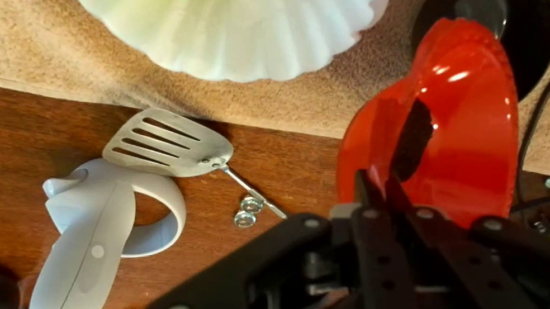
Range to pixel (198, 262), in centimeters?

42.7 centimeters.

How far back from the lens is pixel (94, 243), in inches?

10.9 inches.

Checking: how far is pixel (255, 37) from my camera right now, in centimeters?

22.2 centimeters.

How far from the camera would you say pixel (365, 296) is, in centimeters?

8.3 centimeters.

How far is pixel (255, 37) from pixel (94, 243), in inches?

6.8 inches.

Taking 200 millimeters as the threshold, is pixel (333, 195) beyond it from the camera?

Yes.

